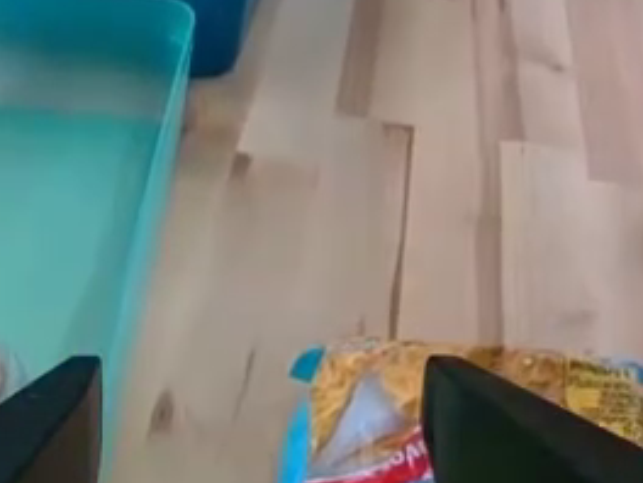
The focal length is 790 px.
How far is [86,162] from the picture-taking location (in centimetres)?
38.1

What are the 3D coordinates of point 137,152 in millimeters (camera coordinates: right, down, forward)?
(-93, -45, 390)

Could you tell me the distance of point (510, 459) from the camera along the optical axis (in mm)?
86

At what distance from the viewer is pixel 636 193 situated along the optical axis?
0.41 metres

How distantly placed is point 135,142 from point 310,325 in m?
0.14

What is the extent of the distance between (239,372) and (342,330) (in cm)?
4.8

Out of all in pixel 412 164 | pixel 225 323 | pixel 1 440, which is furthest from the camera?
pixel 412 164

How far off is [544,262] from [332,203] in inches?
3.89

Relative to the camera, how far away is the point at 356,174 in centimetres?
40.1

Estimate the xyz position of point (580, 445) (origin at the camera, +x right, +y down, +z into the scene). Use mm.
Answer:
(25, 20, 82)

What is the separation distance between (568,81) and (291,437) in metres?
0.30

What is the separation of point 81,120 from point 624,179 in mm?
277

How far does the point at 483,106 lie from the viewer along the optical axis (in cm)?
45.0

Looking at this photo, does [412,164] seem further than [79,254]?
Yes

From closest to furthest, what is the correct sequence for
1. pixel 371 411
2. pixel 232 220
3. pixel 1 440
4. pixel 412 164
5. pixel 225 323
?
pixel 1 440 < pixel 371 411 < pixel 225 323 < pixel 232 220 < pixel 412 164

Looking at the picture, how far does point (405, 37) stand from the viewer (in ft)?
1.60

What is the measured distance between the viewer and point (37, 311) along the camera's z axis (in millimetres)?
319

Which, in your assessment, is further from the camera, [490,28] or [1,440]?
[490,28]

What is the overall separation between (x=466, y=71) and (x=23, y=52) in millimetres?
248

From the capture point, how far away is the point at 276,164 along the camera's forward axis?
1.307ft

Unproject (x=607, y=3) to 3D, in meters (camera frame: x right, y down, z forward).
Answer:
(0.180, -0.152, 0.540)

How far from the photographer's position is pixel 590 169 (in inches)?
16.69
